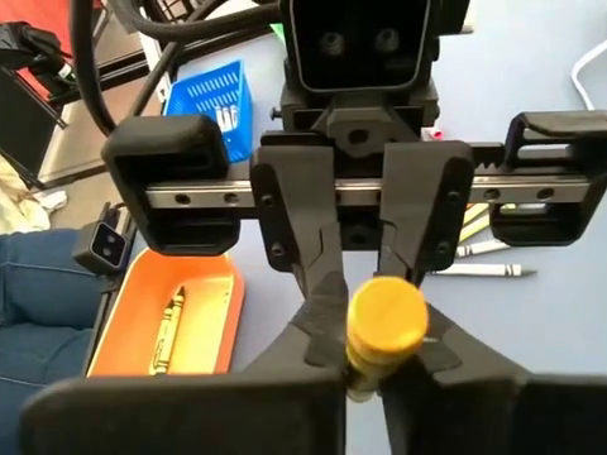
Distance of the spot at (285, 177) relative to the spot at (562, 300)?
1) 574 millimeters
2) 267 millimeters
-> 2
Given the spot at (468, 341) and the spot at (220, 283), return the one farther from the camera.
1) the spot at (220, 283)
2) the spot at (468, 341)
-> 1
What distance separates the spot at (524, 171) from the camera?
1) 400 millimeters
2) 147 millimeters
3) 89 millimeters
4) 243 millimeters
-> 2
